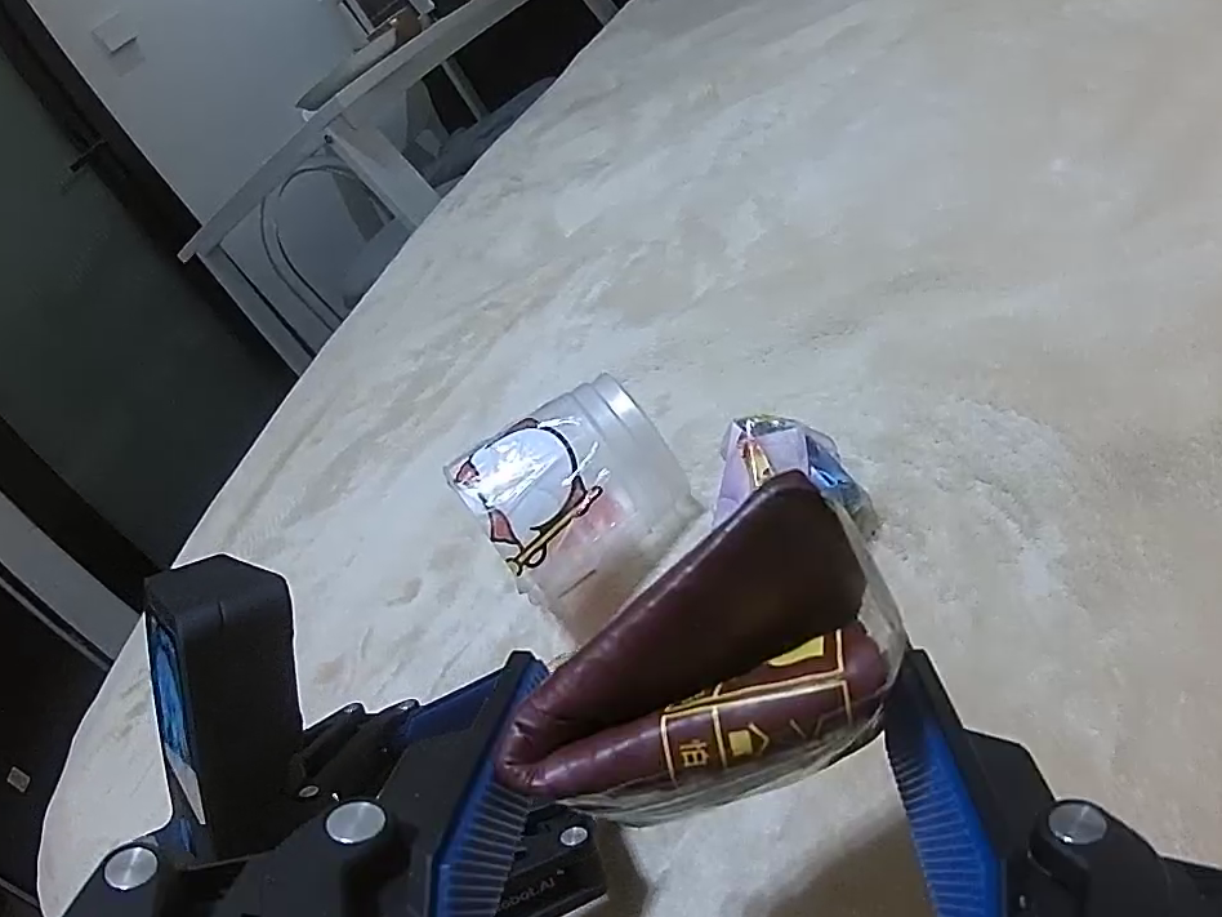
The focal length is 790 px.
[request] Give your best guess for how wide the brown wrapper at pixel 817,691 is. In meters, please. Format: JSON
[reply] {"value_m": 0.010}
[request] Depth to the brown wrapper at pixel 817,691, please. In meters, please. Format: JSON
[reply] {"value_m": 0.092}
[request] How big is the brown wrapper at pixel 817,691 along its longest side? In meters, please. Format: JSON
[reply] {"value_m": 0.042}
